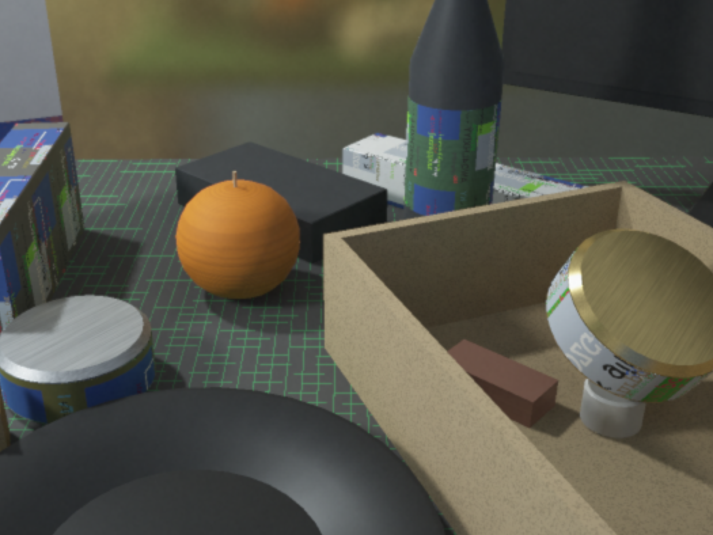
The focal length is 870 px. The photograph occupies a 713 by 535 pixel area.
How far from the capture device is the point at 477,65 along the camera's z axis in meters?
0.539

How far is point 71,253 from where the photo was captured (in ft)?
2.019

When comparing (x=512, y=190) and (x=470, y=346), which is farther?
(x=512, y=190)

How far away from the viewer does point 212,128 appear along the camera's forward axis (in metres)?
0.942

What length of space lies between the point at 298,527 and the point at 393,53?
2.049 feet

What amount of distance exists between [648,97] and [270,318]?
1.078 feet

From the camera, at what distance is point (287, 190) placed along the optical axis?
0.644 m

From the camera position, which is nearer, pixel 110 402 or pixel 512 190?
pixel 110 402

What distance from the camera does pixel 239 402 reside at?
1.456ft

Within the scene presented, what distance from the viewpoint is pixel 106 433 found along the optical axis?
1.390ft

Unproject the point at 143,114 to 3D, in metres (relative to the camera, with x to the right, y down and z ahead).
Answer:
(-0.233, -0.167, 0.933)

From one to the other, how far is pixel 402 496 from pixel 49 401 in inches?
7.34

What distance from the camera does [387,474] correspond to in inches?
15.75

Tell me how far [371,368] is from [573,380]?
0.117 m

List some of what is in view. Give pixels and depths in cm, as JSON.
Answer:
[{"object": "cylinder", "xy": [610, 413], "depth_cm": 44.0}, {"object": "can", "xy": [640, 315], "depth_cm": 42.5}, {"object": "box", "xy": [7, 236], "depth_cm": 47.6}, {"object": "block", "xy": [508, 382], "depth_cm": 46.0}]

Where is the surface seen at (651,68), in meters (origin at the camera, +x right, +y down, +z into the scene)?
(0.212, -0.144, 0.647)

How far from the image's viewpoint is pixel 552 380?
0.462 metres
